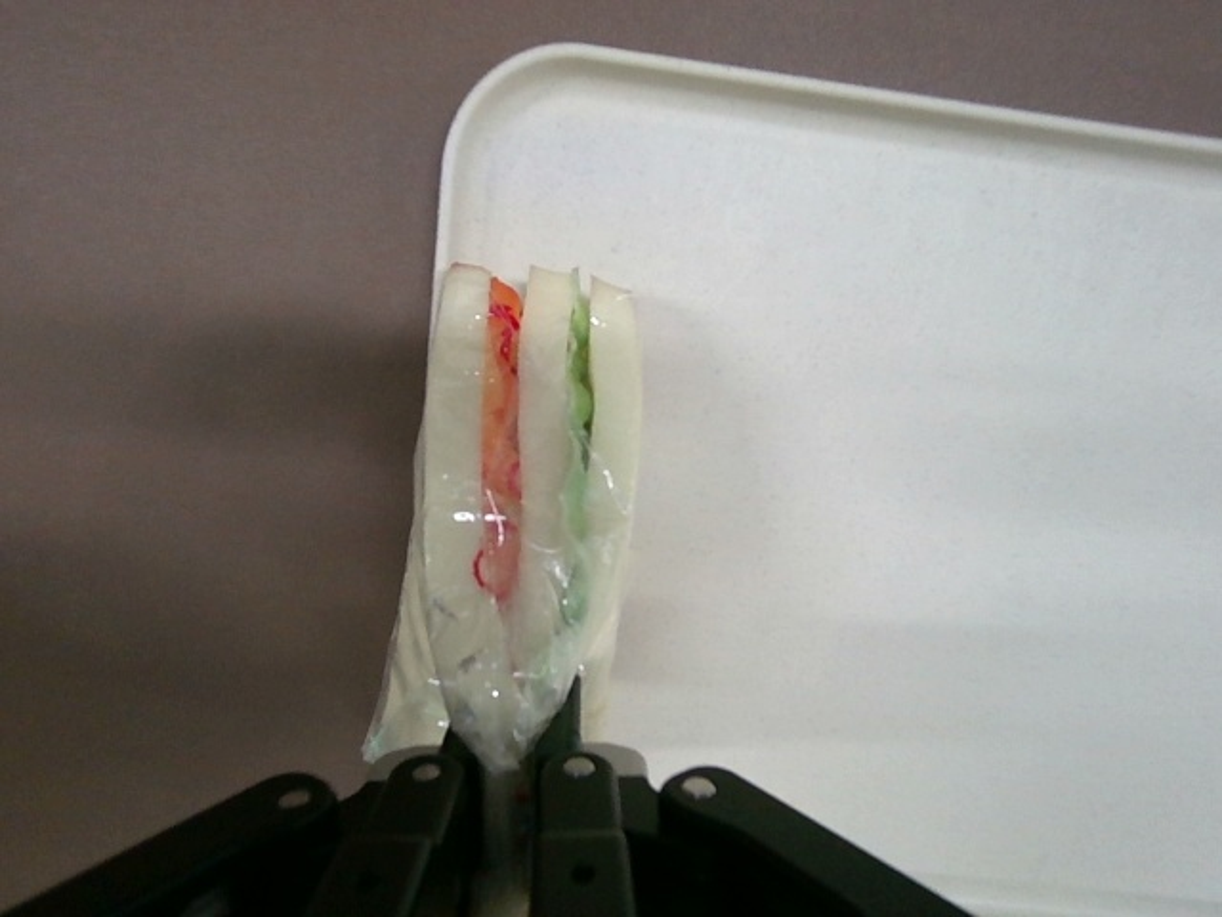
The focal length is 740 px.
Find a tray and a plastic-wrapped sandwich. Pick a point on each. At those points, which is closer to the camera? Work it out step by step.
Tray: pixel (923, 606), depth ≈ 24.7 cm
Plastic-wrapped sandwich: pixel (527, 447), depth ≈ 15.5 cm
Compare the depths: 15.5 < 24.7
Closer to the camera: plastic-wrapped sandwich
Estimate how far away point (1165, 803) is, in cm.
26.7
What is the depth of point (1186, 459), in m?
0.239
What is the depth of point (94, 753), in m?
0.253
